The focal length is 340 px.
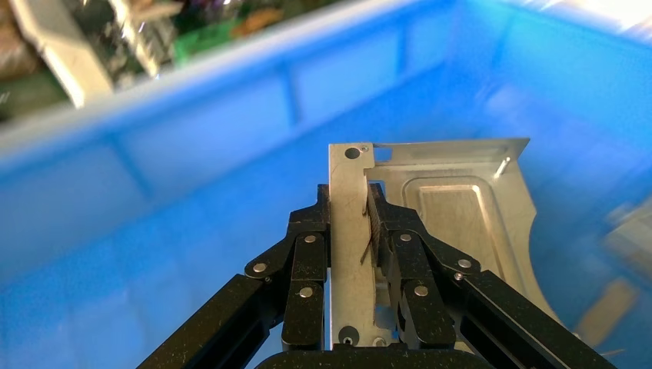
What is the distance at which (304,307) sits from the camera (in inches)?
3.61

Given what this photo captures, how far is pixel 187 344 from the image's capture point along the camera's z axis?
8.0 centimetres
